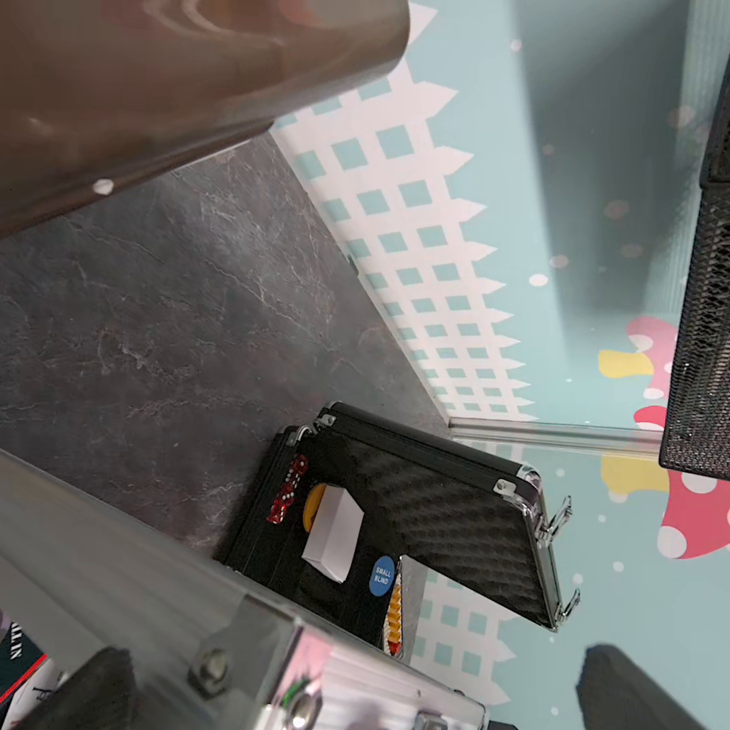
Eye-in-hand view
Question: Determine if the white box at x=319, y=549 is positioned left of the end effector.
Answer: yep

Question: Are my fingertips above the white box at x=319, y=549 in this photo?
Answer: nope

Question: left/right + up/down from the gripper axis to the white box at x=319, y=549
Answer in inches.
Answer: left by 1.3, down by 7.9

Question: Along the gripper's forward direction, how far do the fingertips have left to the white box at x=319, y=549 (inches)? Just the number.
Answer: 10.0

